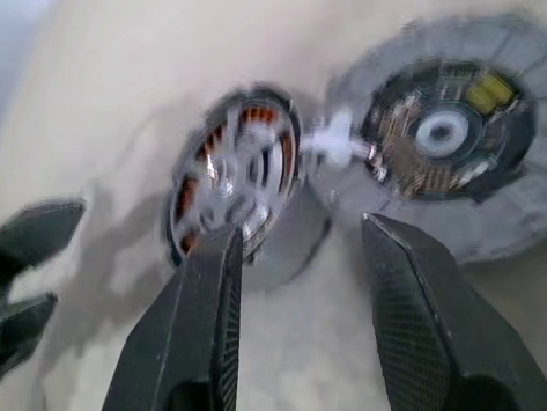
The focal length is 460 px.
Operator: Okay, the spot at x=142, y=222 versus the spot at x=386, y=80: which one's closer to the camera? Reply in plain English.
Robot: The nearer one is the spot at x=386, y=80.
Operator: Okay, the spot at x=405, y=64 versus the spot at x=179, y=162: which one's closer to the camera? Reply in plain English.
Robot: The nearer one is the spot at x=405, y=64.
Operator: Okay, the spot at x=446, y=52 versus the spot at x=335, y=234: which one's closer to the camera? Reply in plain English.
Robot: The nearer one is the spot at x=446, y=52.
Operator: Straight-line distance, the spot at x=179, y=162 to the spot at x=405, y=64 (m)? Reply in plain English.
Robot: roughly 0.115 meters
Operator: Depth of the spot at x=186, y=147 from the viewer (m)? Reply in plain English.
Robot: The spot at x=186, y=147 sits about 0.211 meters away.
